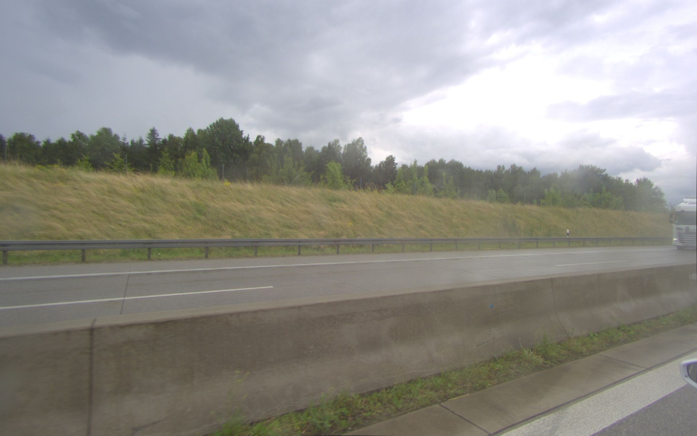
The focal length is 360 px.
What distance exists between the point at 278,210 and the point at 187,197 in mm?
5119

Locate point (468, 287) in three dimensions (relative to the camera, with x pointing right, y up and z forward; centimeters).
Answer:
(128, -70, 390)

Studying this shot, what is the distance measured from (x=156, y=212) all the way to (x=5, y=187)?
641cm

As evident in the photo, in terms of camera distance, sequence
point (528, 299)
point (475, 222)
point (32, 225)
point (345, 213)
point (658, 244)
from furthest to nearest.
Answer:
point (475, 222)
point (345, 213)
point (32, 225)
point (658, 244)
point (528, 299)

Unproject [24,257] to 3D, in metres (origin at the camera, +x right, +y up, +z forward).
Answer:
(-12.41, -1.33, 13.56)

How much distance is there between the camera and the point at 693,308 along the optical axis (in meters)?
6.81

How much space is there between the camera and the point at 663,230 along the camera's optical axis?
7.25 meters

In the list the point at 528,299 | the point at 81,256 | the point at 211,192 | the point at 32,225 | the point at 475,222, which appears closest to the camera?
the point at 528,299

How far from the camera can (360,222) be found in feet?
78.0

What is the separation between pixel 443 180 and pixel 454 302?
3399 centimetres

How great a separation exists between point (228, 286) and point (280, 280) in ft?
4.34

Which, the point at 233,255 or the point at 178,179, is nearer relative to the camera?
the point at 233,255

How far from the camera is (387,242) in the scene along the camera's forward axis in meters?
22.8

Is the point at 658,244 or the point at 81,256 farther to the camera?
the point at 81,256

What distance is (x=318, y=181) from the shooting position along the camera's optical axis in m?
30.8

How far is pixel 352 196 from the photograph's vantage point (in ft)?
88.2

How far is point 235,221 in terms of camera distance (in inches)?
778

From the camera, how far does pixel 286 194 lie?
2372 centimetres

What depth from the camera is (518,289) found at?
4.34 metres

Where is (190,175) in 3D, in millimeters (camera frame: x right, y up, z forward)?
(-11783, 3168, 26159)

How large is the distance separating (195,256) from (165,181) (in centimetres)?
952

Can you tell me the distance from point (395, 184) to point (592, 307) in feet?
101

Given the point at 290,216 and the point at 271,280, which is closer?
the point at 271,280
